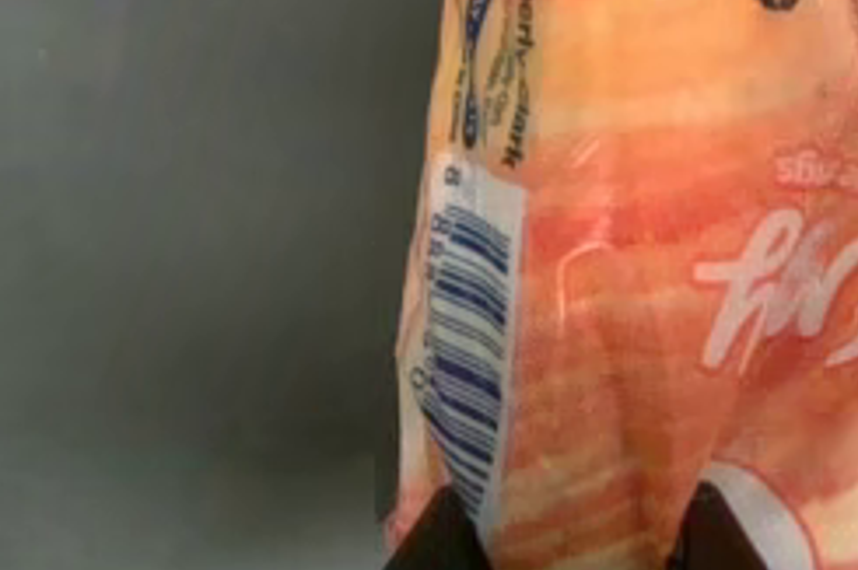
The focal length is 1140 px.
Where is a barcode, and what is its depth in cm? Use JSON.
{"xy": [478, 204], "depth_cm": 7.6}
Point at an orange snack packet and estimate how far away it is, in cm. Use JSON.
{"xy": [758, 47], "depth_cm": 7.6}
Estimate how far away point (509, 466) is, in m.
0.077
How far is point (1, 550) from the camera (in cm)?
10.1
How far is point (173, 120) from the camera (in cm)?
10.1
